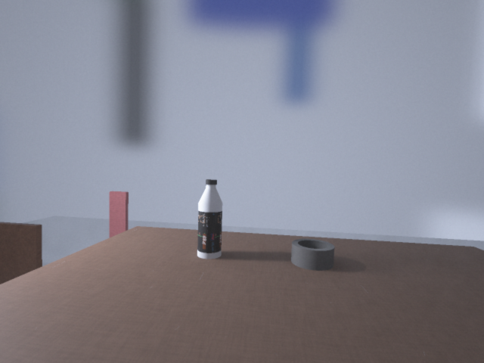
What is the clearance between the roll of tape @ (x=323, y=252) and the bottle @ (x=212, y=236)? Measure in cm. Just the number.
18.7
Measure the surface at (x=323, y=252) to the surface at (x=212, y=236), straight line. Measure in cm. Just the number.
27.7
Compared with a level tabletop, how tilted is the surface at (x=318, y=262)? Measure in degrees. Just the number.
90
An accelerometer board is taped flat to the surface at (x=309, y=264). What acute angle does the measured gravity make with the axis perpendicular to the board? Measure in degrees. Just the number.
90
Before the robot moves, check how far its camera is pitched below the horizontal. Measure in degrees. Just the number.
3
